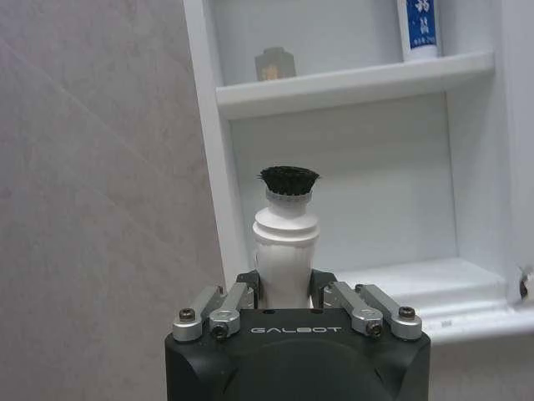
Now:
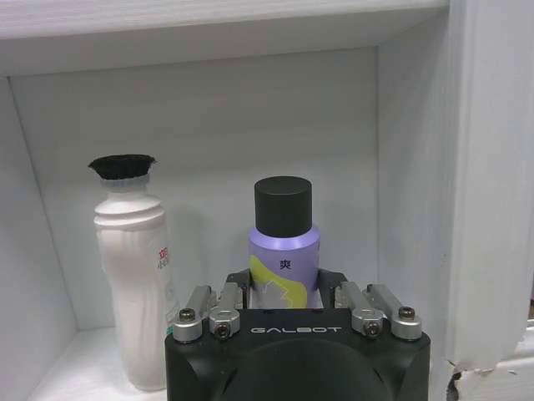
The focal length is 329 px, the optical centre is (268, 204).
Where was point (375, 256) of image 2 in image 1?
[454, 228]
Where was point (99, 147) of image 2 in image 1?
[276, 161]
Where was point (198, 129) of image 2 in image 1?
[337, 148]
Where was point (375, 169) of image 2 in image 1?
[449, 169]
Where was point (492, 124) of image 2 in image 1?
[525, 127]
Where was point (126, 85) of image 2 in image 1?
[295, 124]
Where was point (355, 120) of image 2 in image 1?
[433, 139]
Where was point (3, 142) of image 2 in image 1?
[231, 157]
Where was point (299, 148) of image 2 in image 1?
[399, 158]
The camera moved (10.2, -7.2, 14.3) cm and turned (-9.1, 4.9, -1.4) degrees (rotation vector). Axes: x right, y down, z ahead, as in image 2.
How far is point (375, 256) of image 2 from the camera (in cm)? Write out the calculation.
Same point in image 1: (454, 228)
Lens distortion: small
Without the rotation = (454, 228) rotated by (9.1, -4.9, 1.4) degrees = (418, 180)
Shift in y = 180 - 256 = -76 px
Pixels from centre = 180 - 204 = -24 px
Depth = (focal length × move down - pixels from centre × move ahead) / shift = (329 × (-7.2) - (-24) × 14.3) / (-76) = (-2368.8 - (-343.2)) / (-76) = -2025.6 / (-76) = 26.7 cm
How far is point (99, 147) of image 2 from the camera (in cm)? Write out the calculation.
Same point in image 1: (276, 161)
Lens distortion: small
Without the rotation = (276, 161) rotated by (9.1, -4.9, 1.4) degrees = (249, 106)
Shift in x = 249 - 99 = 150 px
Pixels from centre = 249 - 268 = -19 px
Depth = (focal length × move right - pixels from centre × move ahead) / shift = (329 × 10.2 - (-19) × 14.3) / 150 = (3355.8 - (-271.7)) / 150 = 3627.5 / 150 = 24.2 cm
